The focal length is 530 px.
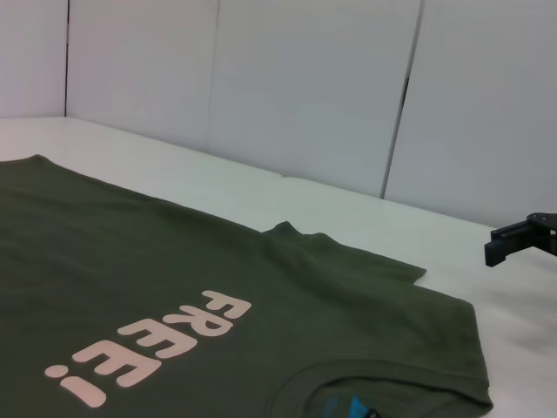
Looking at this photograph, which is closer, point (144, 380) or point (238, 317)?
point (144, 380)

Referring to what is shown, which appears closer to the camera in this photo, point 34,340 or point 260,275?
point 34,340

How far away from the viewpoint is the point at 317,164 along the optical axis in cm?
89.7

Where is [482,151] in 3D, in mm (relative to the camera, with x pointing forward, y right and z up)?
(766, 301, 86)

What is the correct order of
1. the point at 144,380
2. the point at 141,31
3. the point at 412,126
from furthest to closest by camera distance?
the point at 141,31
the point at 412,126
the point at 144,380

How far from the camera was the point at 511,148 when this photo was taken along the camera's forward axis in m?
0.749

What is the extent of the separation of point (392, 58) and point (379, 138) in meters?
0.119

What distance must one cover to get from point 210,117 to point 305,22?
250 millimetres

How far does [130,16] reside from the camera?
1016 millimetres

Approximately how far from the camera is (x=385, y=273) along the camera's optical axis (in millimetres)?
535

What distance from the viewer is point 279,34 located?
0.874 m

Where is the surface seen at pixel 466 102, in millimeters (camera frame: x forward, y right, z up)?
(757, 275, 156)

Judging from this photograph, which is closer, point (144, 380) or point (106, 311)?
point (144, 380)

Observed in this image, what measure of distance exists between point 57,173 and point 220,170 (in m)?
0.263

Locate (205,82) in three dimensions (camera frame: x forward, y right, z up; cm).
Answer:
(97.0, -12.2, 23.7)

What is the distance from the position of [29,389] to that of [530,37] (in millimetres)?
704

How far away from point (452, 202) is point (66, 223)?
54.7cm

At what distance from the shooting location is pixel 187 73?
98.5 cm

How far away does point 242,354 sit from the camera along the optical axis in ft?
1.194

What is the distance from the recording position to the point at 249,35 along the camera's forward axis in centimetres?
90.4

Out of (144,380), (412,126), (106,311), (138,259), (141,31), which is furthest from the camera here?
(141,31)

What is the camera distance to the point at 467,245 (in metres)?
0.681

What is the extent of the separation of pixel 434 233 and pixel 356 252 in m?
0.178
